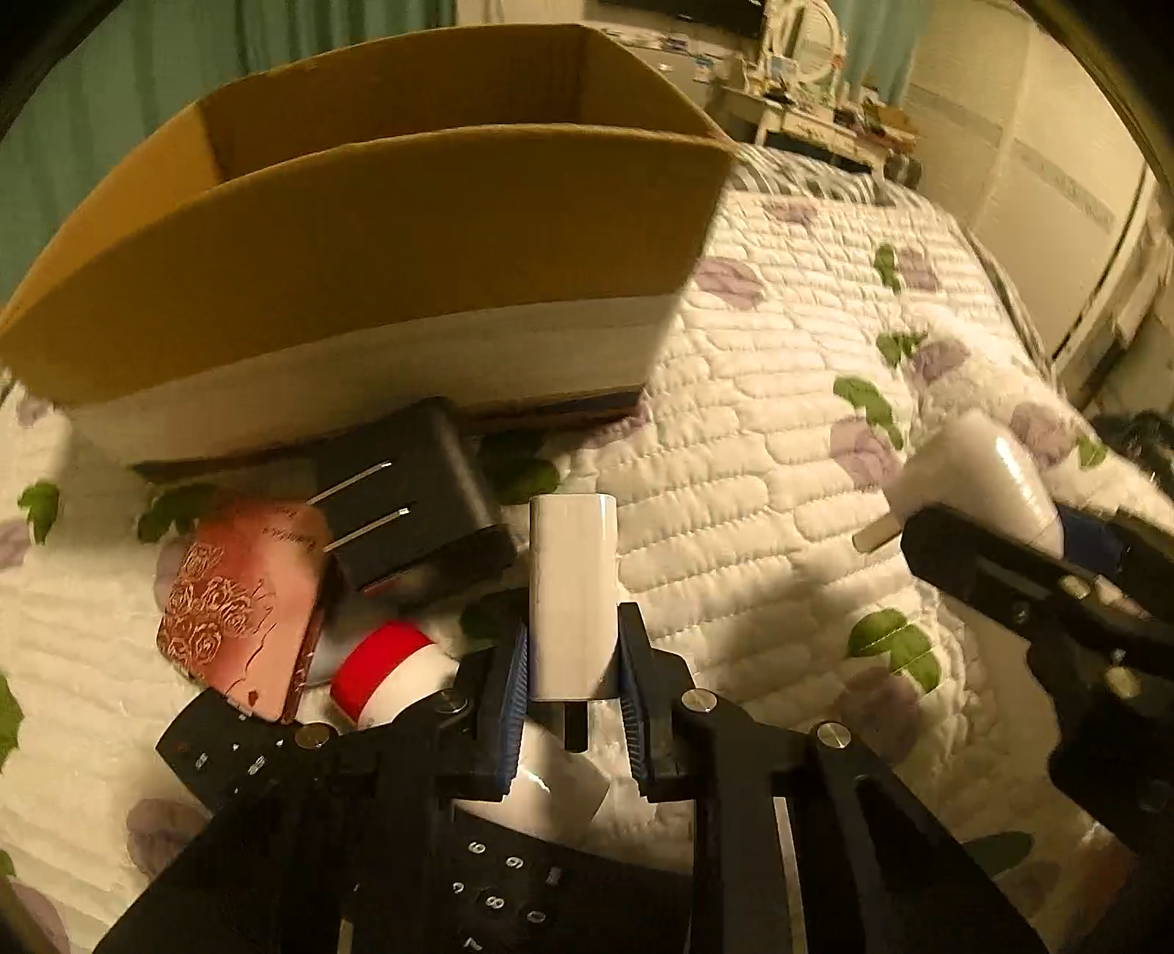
Does the width of the white charger block at x=575, y=588 fall short of 0.9 centimeters? Return a boolean. Answer: false
Would a person carrying the white charger block at x=575, y=588 over to the open cardboard box at x=366, y=243 have to move it toward the right or the left side of the photo? Answer: left
Compared with the rose-patterned copper tin at x=243, y=601, which side is the white charger block at x=575, y=588 on in the image, left or right? Answer: right
The white charger block at x=575, y=588 is the goal: which vertical direction on screen gets the open cardboard box at x=366, y=243 there? Answer: down
The open cardboard box at x=366, y=243 is the target. Does the rose-patterned copper tin at x=243, y=601 need to go farther from the camera or closer to it to reach it? Answer with one word. Answer: closer
Down or up in the picture: which way must the open cardboard box at x=366, y=243 go to end up at the black plug adapter? Answer: down
From the black plug adapter at x=412, y=505 to the rose-patterned copper tin at x=243, y=601: what is the 3D move in camera-relative left/right, up/down and forward/back? Answer: left by 6.1 centimeters; down by 2.9 centimeters; forward by 0.8 centimeters
Does moving the open cardboard box at x=366, y=243 to where the white charger block at x=575, y=588 is mean moving it farther from the camera or closer to the camera? Answer: farther
